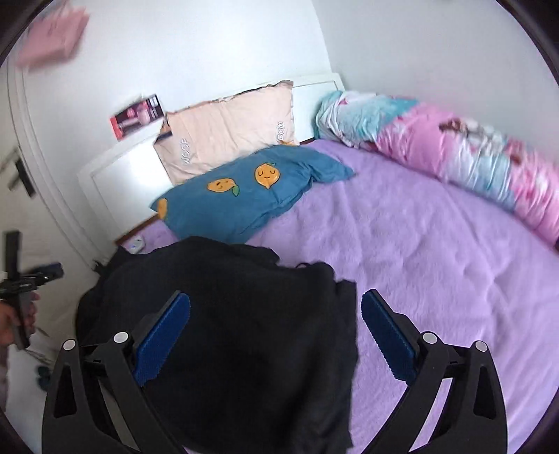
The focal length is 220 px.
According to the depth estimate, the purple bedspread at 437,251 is three hundred eighty-nine millimetres from the camera.
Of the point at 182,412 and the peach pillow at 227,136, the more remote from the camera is the peach pillow at 227,136.
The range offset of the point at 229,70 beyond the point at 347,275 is three hundred fifty-seven millimetres.
